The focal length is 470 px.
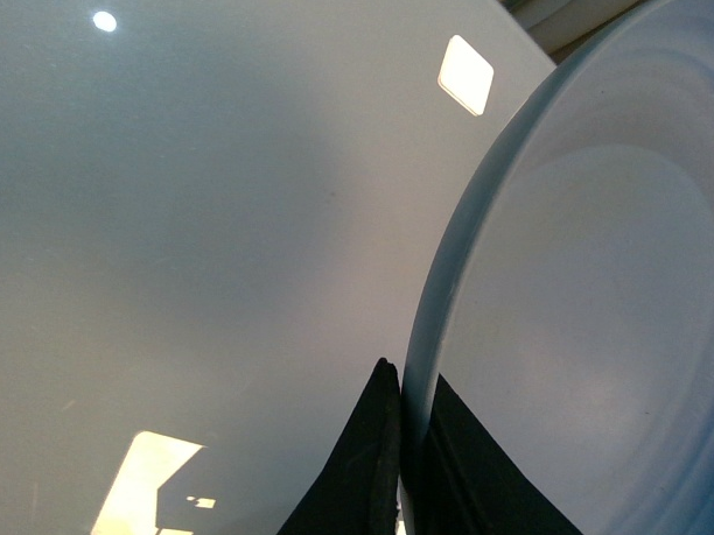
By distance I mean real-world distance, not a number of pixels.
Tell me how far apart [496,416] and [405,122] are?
1.103 feet

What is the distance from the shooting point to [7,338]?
0.246 meters

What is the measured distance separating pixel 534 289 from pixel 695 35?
80 millimetres

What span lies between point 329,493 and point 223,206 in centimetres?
27.5

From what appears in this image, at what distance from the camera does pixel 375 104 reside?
0.401 m

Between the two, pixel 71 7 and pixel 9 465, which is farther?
pixel 71 7

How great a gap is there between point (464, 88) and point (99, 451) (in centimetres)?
43.7

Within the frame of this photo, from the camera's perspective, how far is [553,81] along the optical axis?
8.7 centimetres

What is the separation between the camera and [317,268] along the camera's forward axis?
0.345 m

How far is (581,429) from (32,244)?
283 millimetres

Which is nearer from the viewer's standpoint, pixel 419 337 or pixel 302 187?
pixel 419 337

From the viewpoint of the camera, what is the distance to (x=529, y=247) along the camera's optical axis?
0.122m

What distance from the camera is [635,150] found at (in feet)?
0.454

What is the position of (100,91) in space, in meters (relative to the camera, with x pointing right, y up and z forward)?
(-0.157, 0.108, 0.286)

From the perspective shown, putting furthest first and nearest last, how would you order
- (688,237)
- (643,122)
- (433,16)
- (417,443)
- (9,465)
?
(433,16) → (9,465) → (688,237) → (643,122) → (417,443)

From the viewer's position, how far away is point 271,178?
33.6cm

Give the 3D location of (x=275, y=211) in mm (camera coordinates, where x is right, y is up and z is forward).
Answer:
(-58, 40, 333)

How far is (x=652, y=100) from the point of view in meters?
0.132

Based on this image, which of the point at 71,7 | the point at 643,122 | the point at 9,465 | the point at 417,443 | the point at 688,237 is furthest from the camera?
the point at 71,7

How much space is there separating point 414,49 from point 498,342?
38.8cm

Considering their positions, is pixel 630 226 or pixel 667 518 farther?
pixel 667 518

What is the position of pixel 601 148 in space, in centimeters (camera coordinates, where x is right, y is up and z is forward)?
(6.9, 3.3, 13.0)

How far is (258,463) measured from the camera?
30.6 cm
